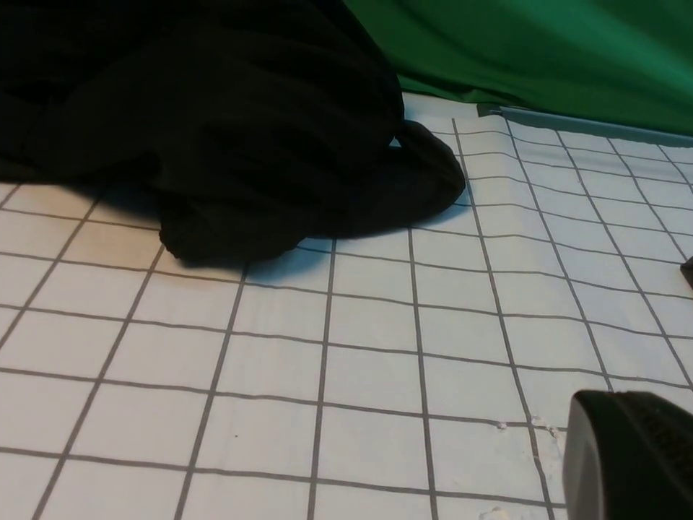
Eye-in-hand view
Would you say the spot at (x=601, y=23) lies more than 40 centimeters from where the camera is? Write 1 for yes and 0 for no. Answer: 1
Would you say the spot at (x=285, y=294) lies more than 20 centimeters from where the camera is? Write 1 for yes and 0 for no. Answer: 1
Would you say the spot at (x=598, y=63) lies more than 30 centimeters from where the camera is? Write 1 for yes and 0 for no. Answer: 1
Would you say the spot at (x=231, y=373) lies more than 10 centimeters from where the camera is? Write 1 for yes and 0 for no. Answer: 1
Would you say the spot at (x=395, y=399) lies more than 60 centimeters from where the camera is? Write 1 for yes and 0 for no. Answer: 0
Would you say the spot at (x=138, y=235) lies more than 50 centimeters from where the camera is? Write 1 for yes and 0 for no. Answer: 0
